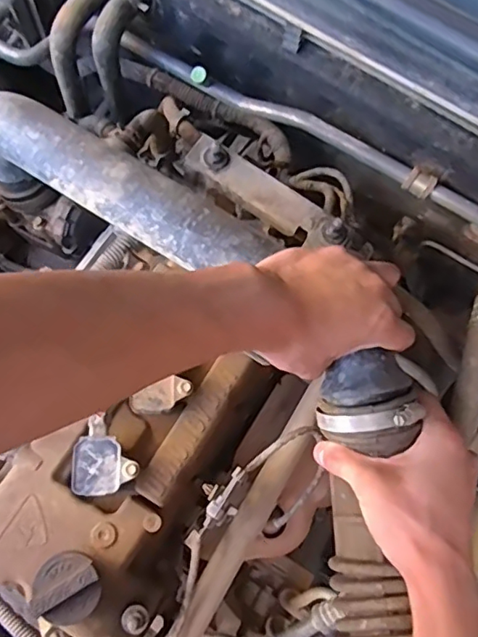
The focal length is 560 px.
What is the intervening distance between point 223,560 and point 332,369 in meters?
0.226

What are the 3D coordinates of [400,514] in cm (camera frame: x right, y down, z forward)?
(10.8, 13.2, 37.0)

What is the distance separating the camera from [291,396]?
24.28 inches

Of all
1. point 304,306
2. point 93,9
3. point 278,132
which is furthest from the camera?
point 278,132

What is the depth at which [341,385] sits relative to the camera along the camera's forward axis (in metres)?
0.421

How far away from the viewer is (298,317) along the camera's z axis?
367 mm

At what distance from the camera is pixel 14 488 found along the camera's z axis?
467 millimetres

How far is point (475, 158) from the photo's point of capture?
0.470 metres

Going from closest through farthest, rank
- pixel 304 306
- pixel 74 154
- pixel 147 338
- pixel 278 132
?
1. pixel 147 338
2. pixel 304 306
3. pixel 74 154
4. pixel 278 132

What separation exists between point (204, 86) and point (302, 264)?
271 mm

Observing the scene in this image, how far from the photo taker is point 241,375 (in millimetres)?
515

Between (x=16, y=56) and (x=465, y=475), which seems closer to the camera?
(x=465, y=475)

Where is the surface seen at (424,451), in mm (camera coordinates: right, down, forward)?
(134, 96, 401)

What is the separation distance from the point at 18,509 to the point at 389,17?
452 millimetres

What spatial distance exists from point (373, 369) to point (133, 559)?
0.264 metres

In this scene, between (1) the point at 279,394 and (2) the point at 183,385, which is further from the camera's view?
(1) the point at 279,394

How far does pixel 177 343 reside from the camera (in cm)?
30.4

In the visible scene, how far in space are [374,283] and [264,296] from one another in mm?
97

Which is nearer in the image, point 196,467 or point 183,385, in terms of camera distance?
point 183,385

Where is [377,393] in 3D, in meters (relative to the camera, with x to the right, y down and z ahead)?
(0.102, 0.056, 0.409)

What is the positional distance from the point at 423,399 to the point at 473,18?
25.8 cm

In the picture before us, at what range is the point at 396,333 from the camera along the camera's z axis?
0.411 metres

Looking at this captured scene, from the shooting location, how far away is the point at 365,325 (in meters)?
0.388
